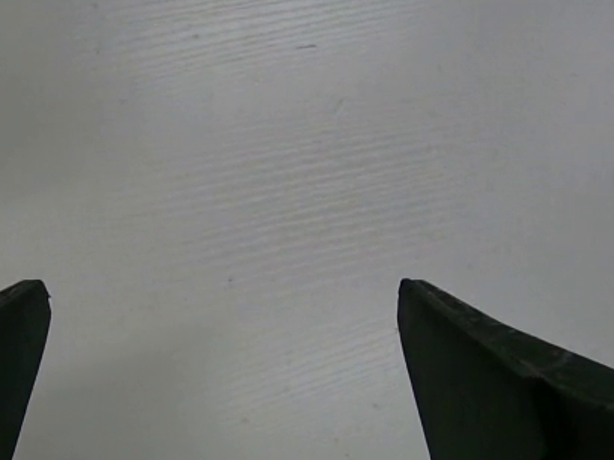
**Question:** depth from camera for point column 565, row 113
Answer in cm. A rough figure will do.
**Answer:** 33

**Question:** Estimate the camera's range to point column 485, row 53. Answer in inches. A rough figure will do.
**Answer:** 12

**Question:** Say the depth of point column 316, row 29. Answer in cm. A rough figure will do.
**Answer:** 28

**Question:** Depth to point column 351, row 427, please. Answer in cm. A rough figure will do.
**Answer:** 30

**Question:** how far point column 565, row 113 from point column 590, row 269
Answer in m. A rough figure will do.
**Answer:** 0.09

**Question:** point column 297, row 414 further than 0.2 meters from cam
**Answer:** Yes.

